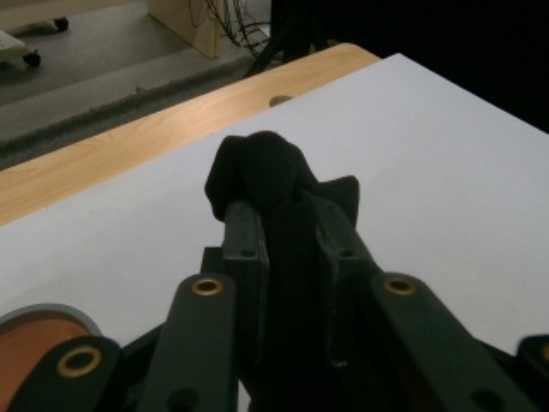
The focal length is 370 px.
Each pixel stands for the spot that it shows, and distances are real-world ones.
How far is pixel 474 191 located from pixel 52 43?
6.106 feet

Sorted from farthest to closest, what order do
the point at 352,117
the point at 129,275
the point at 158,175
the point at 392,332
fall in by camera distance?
1. the point at 352,117
2. the point at 158,175
3. the point at 129,275
4. the point at 392,332

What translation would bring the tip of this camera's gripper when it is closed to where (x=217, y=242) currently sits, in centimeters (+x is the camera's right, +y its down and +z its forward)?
(-5.5, 2.7, 23.7)

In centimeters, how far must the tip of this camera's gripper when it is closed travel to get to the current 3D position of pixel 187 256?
23.9

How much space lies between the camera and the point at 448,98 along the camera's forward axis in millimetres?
584

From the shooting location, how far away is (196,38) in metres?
1.733

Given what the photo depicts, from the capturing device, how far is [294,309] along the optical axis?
8.6cm

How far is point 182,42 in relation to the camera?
1.791 metres

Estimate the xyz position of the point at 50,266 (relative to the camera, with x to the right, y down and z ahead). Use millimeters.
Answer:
(-195, 53, 307)

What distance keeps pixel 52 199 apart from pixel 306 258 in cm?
37.4

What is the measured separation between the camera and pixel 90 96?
142.0 centimetres

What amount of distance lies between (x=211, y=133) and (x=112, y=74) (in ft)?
4.274

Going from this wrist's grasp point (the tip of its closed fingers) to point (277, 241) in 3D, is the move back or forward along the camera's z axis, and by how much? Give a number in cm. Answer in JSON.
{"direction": "back", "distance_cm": 2.1}

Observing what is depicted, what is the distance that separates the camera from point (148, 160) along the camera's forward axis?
0.434 meters

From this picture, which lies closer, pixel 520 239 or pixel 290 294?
pixel 290 294

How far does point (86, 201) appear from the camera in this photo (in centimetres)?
35.7

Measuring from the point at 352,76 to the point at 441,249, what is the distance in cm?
31.7

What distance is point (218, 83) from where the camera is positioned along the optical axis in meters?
1.614

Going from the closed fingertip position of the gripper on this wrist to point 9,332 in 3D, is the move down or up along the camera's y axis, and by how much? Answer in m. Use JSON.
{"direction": "down", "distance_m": 0.063}

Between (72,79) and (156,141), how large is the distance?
51.33 inches

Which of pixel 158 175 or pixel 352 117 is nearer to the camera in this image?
pixel 158 175

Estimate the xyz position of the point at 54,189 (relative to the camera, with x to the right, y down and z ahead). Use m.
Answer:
(-0.239, -0.018, 0.384)

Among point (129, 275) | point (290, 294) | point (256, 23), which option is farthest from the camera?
point (256, 23)

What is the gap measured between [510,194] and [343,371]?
0.464 meters

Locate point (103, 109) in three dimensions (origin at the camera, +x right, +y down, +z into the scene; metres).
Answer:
(-0.661, -0.376, 1.386)

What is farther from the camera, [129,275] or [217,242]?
[217,242]

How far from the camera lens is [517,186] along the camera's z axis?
0.474 metres
